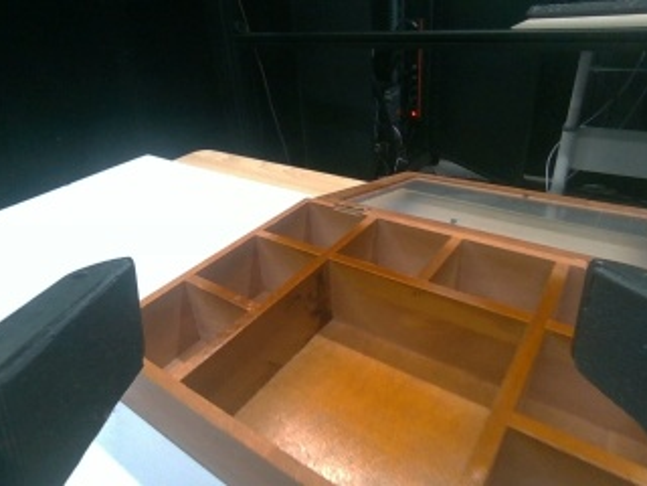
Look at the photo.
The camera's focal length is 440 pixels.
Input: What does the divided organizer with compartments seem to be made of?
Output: Wood
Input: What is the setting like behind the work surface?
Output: The background is a dark, dimly lit indoor area with some equipment in it.
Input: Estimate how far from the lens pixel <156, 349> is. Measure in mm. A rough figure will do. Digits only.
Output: 260
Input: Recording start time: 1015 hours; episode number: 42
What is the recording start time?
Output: 1015 hours
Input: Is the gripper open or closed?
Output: Open
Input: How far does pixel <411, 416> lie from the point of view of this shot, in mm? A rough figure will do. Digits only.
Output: 232
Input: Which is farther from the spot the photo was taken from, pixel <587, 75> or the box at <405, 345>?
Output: pixel <587, 75>
